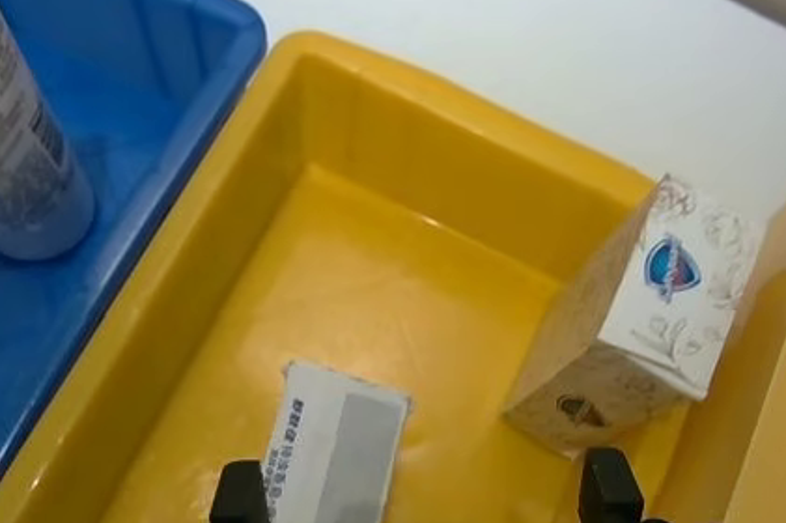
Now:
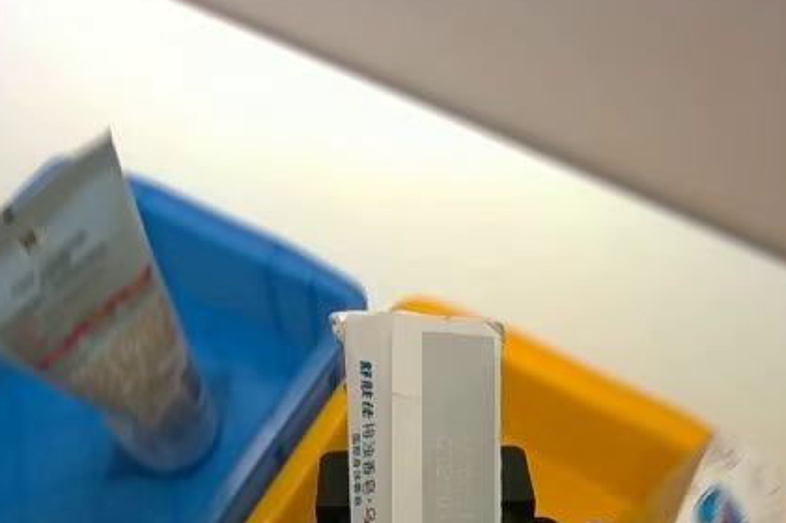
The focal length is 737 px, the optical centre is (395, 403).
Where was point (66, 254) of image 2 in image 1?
out of view
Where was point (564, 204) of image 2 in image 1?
out of view
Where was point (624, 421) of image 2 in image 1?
[566, 175]
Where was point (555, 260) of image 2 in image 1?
[486, 0]
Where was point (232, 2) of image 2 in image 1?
out of view
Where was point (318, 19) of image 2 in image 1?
out of view
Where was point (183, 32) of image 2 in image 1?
out of view
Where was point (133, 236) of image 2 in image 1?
out of view
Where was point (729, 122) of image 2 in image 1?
out of view
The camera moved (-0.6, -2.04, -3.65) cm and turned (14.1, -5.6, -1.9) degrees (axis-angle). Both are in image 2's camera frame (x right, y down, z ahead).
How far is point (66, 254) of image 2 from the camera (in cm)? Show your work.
In image 1: out of view, so can't triangulate
Depth ≈ 20.7 cm
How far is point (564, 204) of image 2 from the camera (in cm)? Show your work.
In image 1: out of view, so can't triangulate
Depth ≈ 43.5 cm
